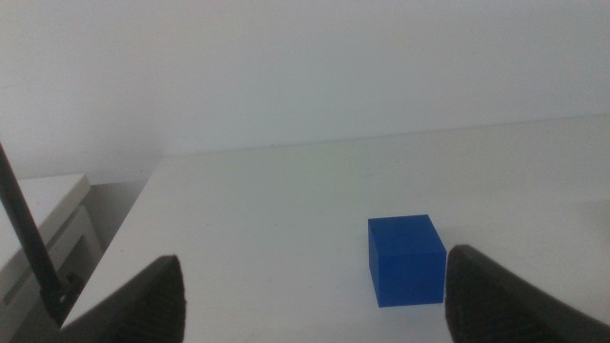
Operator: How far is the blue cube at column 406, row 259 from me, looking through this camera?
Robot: Seen from the camera, the blue cube at column 406, row 259 lies at a depth of 326 millimetres.
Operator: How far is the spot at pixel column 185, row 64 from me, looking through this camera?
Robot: Seen from the camera, the spot at pixel column 185, row 64 lies at a depth of 597 millimetres.
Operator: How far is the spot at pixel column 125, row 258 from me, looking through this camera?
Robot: Seen from the camera, the spot at pixel column 125, row 258 lies at a depth of 446 millimetres.
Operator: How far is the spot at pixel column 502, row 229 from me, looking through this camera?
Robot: Seen from the camera, the spot at pixel column 502, row 229 lies at a depth of 425 millimetres.
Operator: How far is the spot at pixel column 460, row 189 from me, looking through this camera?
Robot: Seen from the camera, the spot at pixel column 460, row 189 lies at a depth of 502 millimetres.
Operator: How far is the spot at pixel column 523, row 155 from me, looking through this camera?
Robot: Seen from the camera, the spot at pixel column 523, row 155 lies at a depth of 559 millimetres.
